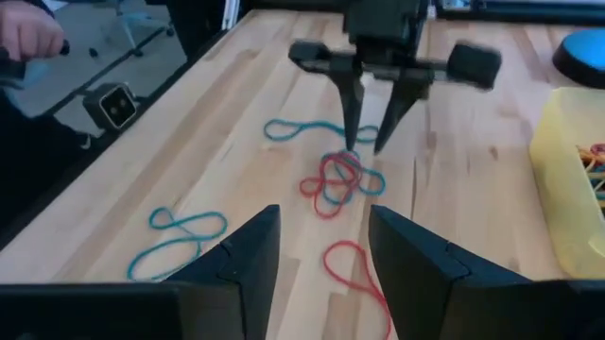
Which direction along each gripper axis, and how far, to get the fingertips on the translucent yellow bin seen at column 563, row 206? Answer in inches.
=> right 8.1 inches; down 2.4 inches; forward 5.0 inches
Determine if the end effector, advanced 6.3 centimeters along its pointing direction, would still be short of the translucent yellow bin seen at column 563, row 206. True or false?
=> true
